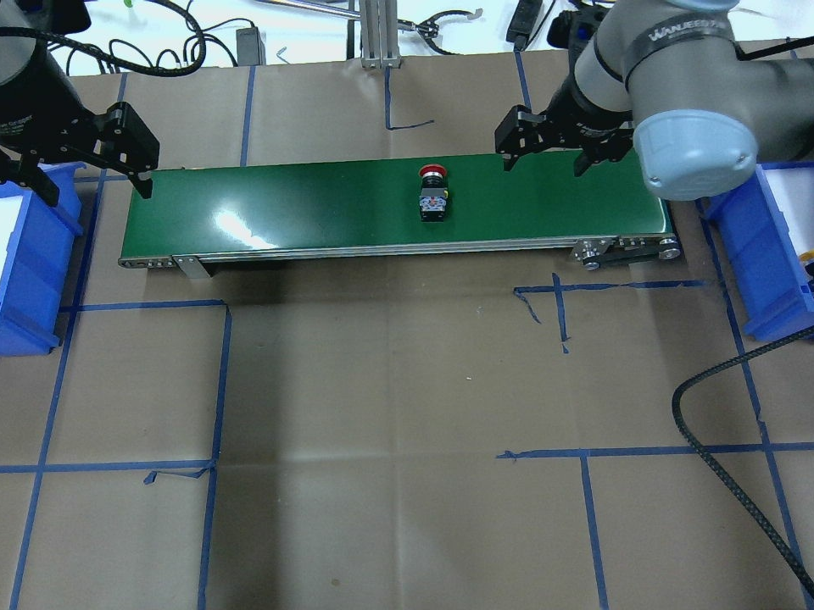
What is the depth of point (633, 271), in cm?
87.3
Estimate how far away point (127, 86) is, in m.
1.090
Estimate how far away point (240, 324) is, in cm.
87.4
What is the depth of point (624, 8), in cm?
47.0
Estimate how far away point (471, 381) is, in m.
0.824
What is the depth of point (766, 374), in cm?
80.5
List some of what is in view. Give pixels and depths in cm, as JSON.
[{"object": "aluminium frame post", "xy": [378, 19], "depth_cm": 97.4}, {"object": "black power adapter", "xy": [250, 45], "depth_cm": 120.9}]
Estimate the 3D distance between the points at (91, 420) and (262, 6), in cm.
92.3
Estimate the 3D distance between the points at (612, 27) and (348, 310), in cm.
51.2
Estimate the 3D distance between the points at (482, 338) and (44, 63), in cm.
61.5
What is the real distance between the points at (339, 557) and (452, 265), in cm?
43.9
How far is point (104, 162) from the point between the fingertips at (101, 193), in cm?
7.7
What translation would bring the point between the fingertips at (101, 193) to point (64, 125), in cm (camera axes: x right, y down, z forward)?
2.6, -3.1, -11.5
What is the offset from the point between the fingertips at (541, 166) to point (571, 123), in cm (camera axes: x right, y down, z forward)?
-0.9, -1.0, -14.2
